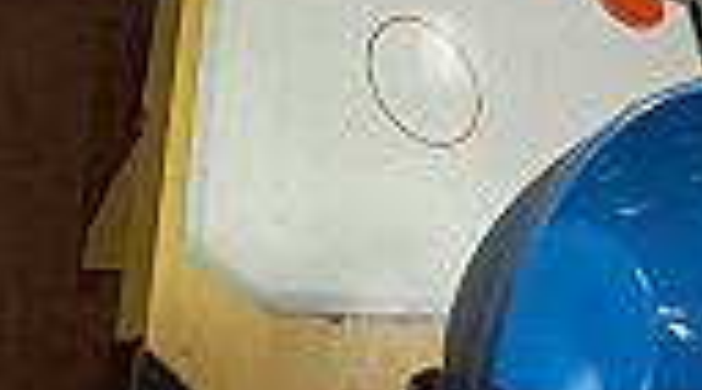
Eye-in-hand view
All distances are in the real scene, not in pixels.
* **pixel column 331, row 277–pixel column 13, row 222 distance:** 83 cm
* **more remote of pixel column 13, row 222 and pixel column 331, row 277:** pixel column 13, row 222
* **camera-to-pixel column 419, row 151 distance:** 41 cm
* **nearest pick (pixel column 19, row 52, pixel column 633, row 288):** pixel column 633, row 288
